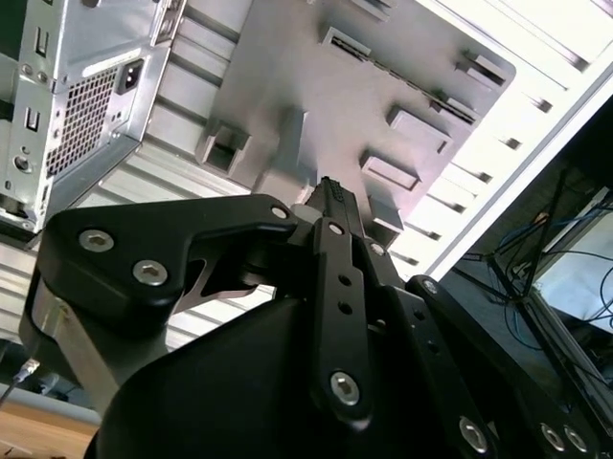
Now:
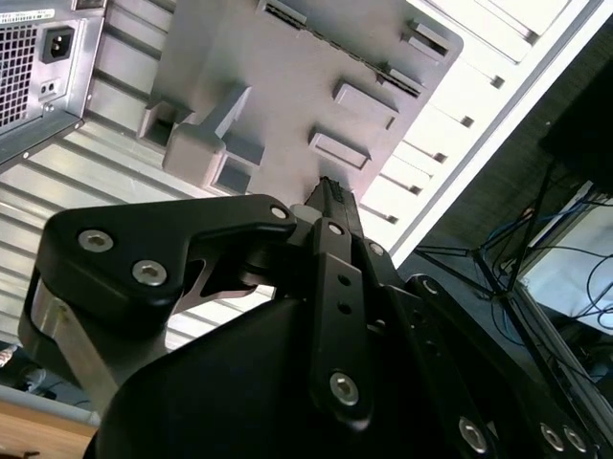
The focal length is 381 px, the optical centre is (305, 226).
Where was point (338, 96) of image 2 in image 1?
[394, 121]
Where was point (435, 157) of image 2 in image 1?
[480, 177]
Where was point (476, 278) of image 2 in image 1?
[490, 282]
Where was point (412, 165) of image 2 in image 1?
[458, 186]
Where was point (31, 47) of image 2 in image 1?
[111, 82]
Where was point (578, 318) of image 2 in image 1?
[590, 322]
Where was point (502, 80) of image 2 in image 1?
[550, 105]
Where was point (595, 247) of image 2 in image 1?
[608, 251]
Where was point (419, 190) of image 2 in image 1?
[463, 209]
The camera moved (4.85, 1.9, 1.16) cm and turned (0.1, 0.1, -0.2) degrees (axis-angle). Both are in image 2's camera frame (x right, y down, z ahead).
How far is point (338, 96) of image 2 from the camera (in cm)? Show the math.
In image 1: (394, 121)
Lens distortion: small
Corrected for the turn = (394, 121) rotated by (-0.1, -0.1, 0.2) degrees = (394, 122)
Shift in x = 394 - 338 = 56 px
Pixels from centre = 394 - 305 = 89 px
Depth = (focal length * move right - pixels from centre * move ahead) / shift = (381 * 4.85 - 89 * 1.16) / 56 = (1847.85 - 103.24) / 56 = 1744.61 / 56 = 31.2 cm
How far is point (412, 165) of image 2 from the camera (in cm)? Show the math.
In image 1: (458, 186)
Lens distortion: small
Corrected for the turn = (458, 186) rotated by (-0.1, -0.1, 0.2) degrees = (457, 187)
Shift in x = 457 - 412 = 45 px
Pixels from centre = 457 - 305 = 152 px
Depth = (focal length * move right - pixels from centre * move ahead) / shift = (381 * 4.85 - 152 * 1.16) / 45 = (1847.85 - 176.32) / 45 = 1671.53 / 45 = 37.1 cm
